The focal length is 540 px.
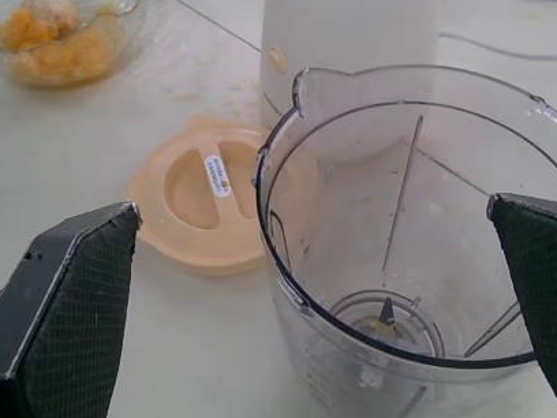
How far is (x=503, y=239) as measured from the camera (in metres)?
0.100

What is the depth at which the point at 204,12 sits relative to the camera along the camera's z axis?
53.7 centimetres

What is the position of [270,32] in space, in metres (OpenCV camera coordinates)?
(-0.005, -0.126, 0.377)

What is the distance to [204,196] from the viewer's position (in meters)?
0.380

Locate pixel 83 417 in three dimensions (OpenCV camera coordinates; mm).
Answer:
(-25, 27, 69)

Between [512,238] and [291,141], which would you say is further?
[291,141]

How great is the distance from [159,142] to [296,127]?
251 mm

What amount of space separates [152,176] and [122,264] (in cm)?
30.7

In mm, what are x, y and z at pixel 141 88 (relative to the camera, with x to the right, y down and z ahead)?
(-122, -107, 470)

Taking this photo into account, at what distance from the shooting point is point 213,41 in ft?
1.669

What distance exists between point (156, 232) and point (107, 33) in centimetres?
19.8

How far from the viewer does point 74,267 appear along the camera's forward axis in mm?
68

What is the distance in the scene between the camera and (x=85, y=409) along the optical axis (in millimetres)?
70

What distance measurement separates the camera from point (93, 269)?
7.5cm

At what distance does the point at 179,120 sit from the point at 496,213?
374 millimetres

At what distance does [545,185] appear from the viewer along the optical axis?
19.9 centimetres

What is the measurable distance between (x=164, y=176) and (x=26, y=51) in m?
0.163

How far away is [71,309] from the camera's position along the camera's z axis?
0.067 meters

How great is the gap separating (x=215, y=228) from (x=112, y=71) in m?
0.216
